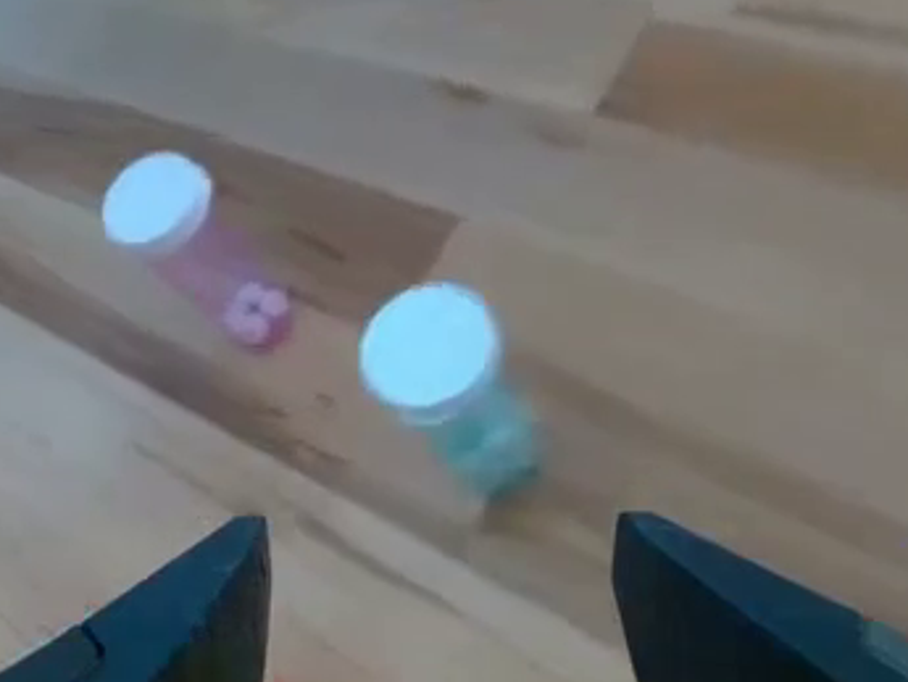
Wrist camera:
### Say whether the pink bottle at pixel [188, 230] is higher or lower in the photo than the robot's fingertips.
higher

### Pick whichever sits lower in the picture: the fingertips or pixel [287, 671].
pixel [287, 671]

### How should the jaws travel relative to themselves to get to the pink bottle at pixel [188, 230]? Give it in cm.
left 5.6, up 2.3, forward 11.0

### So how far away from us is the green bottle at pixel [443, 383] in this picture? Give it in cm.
16.2

